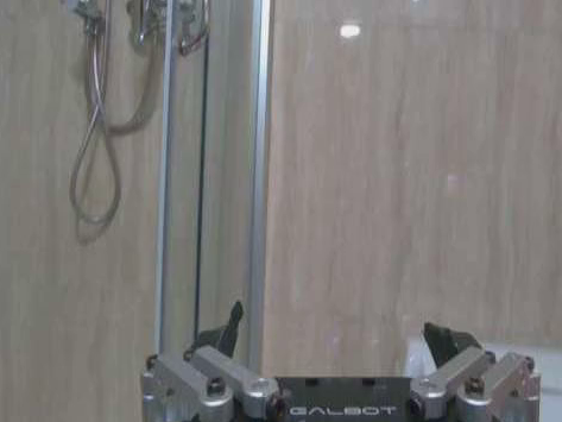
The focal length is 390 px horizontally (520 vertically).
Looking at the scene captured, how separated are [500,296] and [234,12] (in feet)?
2.78

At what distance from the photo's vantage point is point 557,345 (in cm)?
93.6

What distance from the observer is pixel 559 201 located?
3.043ft

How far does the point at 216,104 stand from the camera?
75.6cm

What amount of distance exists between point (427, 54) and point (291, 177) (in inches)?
17.17

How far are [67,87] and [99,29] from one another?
159 mm

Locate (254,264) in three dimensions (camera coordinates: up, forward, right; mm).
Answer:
(-107, 1032, -67)

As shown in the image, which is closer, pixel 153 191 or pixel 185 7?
pixel 185 7

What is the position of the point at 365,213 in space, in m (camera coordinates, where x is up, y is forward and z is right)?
(-0.005, 1.007, 0.224)

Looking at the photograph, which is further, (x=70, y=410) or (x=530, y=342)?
(x=70, y=410)

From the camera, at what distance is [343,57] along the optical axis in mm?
1022

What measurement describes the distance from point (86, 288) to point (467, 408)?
3.918 ft

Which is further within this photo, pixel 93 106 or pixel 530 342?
pixel 93 106

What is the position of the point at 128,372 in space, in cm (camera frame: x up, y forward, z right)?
(-34.1, 112.3, -42.4)

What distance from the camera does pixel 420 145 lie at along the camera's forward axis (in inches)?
38.96

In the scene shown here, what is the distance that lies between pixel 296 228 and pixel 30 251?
75.8cm

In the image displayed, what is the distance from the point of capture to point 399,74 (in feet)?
3.28

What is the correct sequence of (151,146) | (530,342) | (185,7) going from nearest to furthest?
(185,7)
(530,342)
(151,146)

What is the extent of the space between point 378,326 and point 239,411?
0.92 m

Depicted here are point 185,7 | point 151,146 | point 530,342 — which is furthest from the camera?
point 151,146

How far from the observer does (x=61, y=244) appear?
3.775 ft

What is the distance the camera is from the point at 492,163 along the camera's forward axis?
0.96 m

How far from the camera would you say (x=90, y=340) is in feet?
3.72
